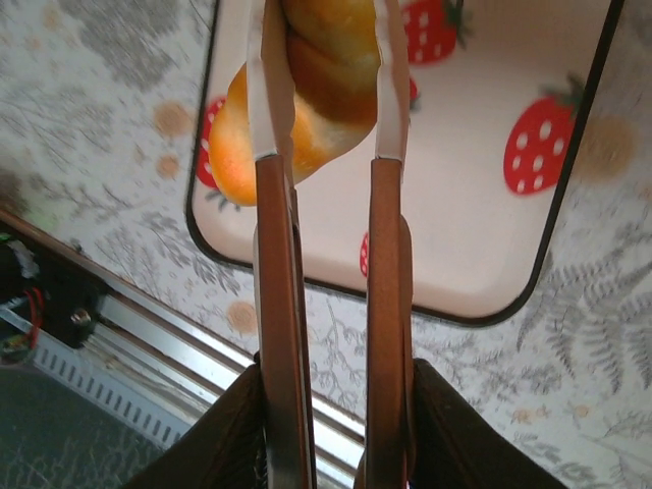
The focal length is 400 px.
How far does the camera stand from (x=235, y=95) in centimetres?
15.2

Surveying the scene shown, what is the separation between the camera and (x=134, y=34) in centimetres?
32.2

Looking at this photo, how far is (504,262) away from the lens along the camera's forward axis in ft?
0.93

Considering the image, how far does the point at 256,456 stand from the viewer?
0.262 feet

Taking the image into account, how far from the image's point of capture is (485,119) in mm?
273

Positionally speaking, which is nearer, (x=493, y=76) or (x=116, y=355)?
(x=493, y=76)

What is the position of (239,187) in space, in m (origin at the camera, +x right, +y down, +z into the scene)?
(-0.035, -0.024, 0.160)

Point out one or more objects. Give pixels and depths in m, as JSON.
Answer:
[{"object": "twisted roll", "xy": [235, 143], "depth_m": 0.154}]

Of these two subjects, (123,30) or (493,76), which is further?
(123,30)

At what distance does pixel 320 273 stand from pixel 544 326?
0.17 metres

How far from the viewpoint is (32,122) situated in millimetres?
355

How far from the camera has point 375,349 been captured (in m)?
0.08

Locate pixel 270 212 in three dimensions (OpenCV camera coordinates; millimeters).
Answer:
(-12, -8, 86)

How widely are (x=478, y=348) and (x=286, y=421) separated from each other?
0.845 feet

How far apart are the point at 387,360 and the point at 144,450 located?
1.266 ft

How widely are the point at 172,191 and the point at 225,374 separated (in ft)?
0.54

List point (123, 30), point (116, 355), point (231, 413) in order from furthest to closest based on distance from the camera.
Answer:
point (116, 355) → point (123, 30) → point (231, 413)

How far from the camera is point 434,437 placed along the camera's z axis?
0.07m
